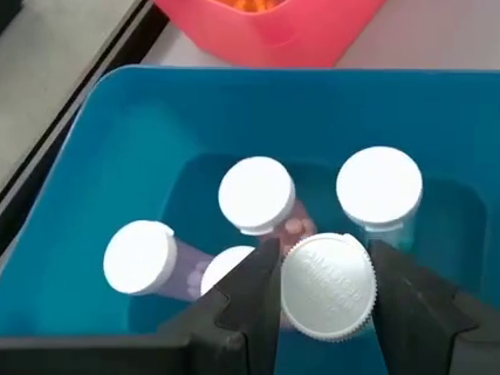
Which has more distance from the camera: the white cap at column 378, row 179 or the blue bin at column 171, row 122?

The blue bin

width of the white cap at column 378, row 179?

Around 1.0 inches

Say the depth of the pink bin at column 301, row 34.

Around 6.9 inches

